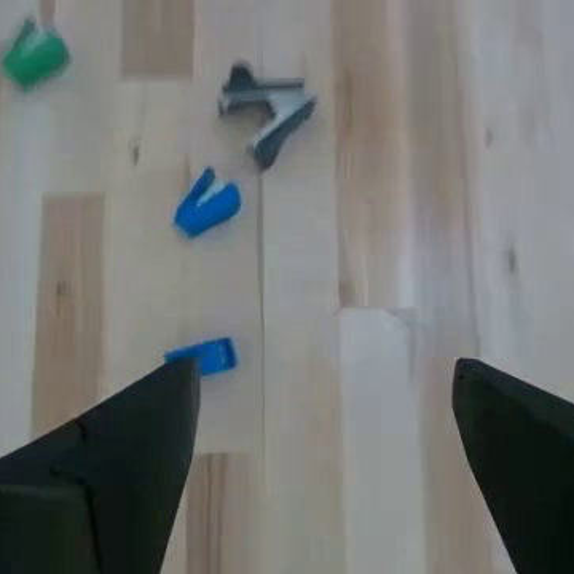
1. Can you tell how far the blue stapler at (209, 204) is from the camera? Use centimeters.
~29.4 cm
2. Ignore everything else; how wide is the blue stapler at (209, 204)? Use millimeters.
~26 mm
